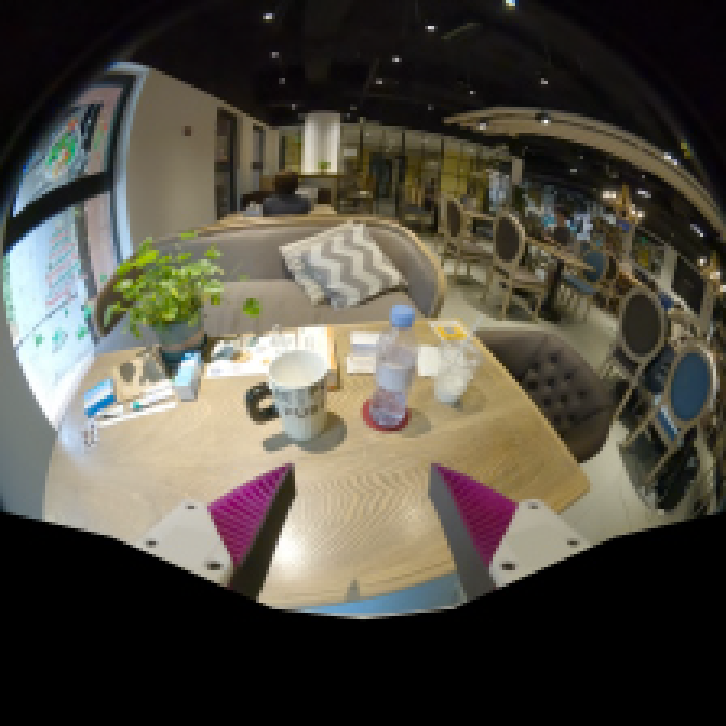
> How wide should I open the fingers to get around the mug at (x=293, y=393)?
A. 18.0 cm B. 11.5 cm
B
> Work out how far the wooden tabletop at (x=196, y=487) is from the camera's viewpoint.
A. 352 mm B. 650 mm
A
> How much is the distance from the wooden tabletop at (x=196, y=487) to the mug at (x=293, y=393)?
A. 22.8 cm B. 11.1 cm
A
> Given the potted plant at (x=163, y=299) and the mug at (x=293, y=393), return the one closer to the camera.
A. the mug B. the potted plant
A
